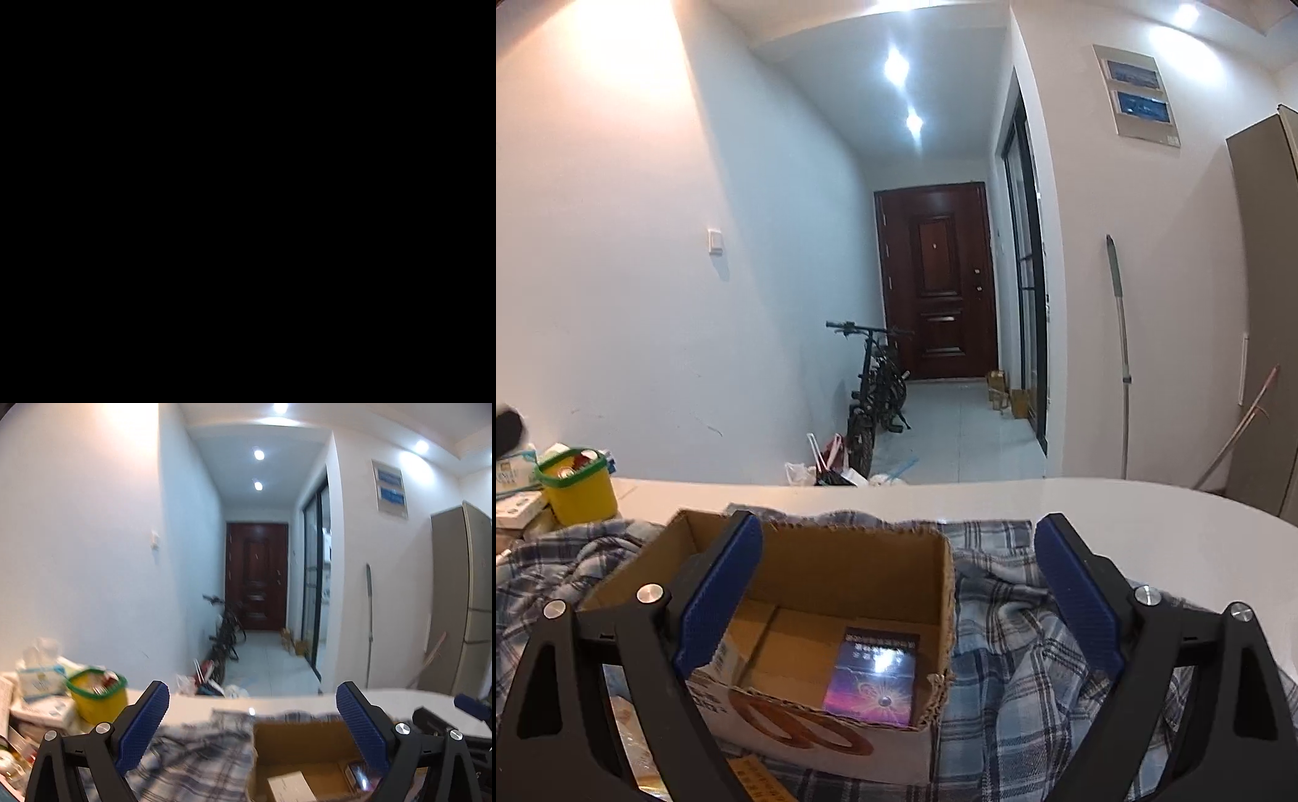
What's the distance from my viewpoint to the point at (211,555)? I need it in m. A rough figure will do. Number only. 2.9
Of the two, the point at (149,735) and the small white box near (289,787), which one is farther back? small white box near (289,787)
The point at (259,630) is further than the point at (372,593) by how much? I need it in m. A rough figure will do. Number only. 2.8
Between the point at (339,540) and the small white box near (289,787), what's the distance? I need it in m. A rough figure will do. Number only. 1.6
